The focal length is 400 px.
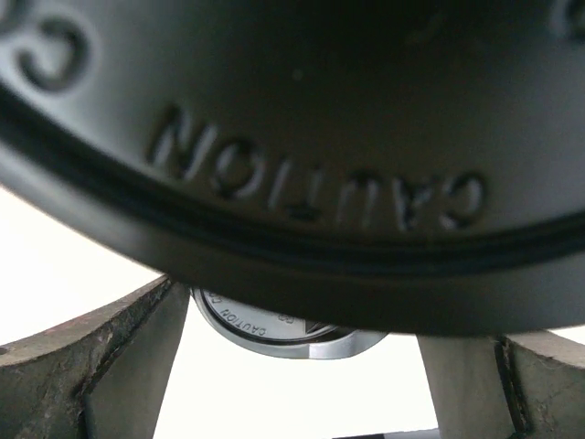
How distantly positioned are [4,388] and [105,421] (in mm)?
35

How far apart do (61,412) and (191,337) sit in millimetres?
114

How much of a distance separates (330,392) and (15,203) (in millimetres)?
167

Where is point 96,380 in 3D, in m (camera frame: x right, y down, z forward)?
(-0.041, 0.034, 0.084)

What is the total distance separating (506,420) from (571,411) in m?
0.02

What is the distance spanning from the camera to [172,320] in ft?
0.43

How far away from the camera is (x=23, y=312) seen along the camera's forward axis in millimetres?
176

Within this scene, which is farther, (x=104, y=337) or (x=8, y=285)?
(x=8, y=285)

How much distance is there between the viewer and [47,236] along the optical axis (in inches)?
6.00

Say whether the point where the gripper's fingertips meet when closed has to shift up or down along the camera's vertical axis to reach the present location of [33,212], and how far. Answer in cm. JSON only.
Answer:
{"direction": "up", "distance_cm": 2.4}

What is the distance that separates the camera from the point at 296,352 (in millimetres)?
159

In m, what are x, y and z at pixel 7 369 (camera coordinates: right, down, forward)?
(-0.044, 0.023, 0.062)

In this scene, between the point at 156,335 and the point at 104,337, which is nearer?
the point at 104,337

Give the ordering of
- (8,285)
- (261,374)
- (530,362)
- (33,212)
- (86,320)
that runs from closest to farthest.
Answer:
1. (530,362)
2. (86,320)
3. (33,212)
4. (8,285)
5. (261,374)

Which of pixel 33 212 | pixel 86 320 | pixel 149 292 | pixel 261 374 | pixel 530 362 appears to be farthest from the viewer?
pixel 261 374

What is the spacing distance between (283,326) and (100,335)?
80 millimetres

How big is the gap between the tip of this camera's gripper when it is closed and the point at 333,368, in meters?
0.07

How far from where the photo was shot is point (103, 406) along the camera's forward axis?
0.286 ft

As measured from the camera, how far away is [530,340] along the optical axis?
0.08 metres

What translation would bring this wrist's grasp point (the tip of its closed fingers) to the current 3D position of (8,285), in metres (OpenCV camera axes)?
(-0.120, 0.006, 0.018)

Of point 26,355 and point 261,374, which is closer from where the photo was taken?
point 26,355

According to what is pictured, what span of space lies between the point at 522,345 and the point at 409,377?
0.14 m

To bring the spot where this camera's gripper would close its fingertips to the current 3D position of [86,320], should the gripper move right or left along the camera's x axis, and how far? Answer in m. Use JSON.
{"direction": "left", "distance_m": 0.052}

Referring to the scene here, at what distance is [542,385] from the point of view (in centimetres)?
6.5

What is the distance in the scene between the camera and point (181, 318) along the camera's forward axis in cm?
14.3

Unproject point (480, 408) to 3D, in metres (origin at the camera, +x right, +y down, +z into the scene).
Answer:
(0.044, 0.044, 0.089)

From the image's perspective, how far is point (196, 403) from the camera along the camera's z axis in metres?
0.21
